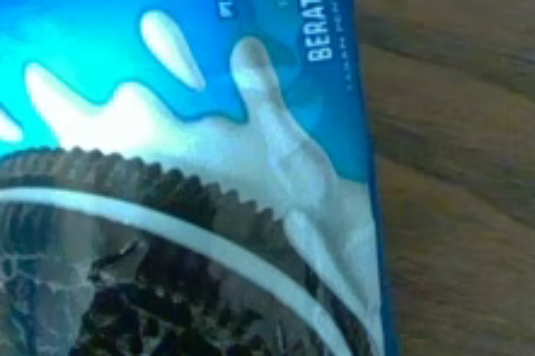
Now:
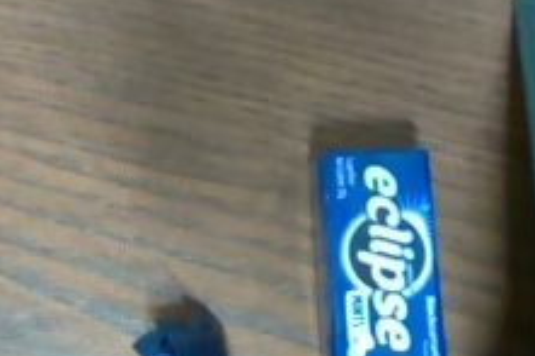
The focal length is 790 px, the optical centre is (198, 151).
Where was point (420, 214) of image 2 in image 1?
out of view
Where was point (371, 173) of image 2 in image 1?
out of view
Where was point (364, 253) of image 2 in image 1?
out of view
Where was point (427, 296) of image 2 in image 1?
out of view
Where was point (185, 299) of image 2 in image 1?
out of view
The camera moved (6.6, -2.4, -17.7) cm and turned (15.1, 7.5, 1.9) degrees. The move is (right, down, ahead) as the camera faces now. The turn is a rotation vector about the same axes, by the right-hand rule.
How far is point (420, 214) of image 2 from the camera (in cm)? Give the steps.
In image 1: out of view, so can't triangulate
Depth by eye ≈ 26.8 cm
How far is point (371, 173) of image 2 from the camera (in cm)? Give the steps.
In image 1: out of view, so can't triangulate
Depth by eye ≈ 27.1 cm
